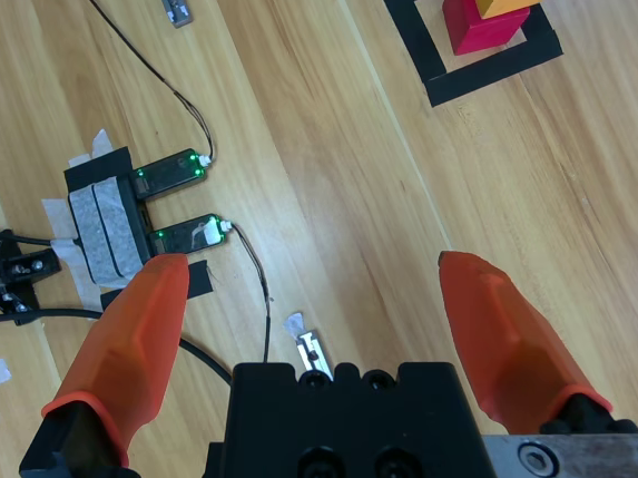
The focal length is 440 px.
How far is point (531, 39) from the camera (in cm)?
31.9
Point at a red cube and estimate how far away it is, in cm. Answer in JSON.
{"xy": [475, 17], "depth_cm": 28.2}
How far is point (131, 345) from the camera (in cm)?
9.9
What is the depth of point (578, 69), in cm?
31.5
